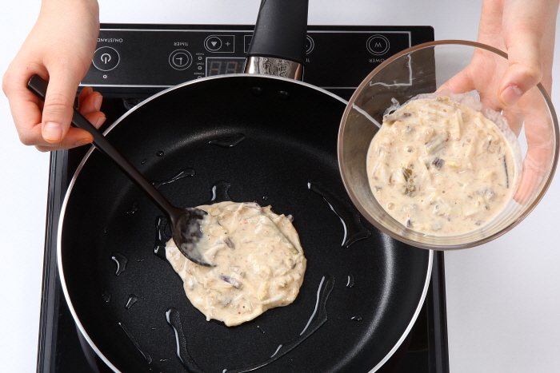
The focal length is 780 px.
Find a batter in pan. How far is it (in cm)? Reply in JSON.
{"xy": [242, 263], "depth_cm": 58.3}
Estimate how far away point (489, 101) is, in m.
0.555
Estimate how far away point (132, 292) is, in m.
0.582
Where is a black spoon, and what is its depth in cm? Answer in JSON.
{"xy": [173, 214], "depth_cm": 58.2}
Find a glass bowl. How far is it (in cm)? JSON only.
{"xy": [456, 80], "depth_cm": 55.6}
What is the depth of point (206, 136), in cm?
63.5
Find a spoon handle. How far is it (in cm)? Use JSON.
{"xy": [109, 150], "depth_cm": 56.7}
